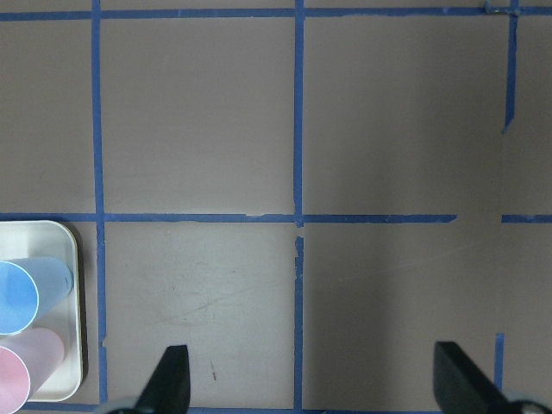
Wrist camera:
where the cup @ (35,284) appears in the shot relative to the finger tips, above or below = above
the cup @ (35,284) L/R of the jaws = left
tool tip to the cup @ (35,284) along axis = 25 cm
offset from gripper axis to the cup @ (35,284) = left by 27 cm, then down by 5 cm
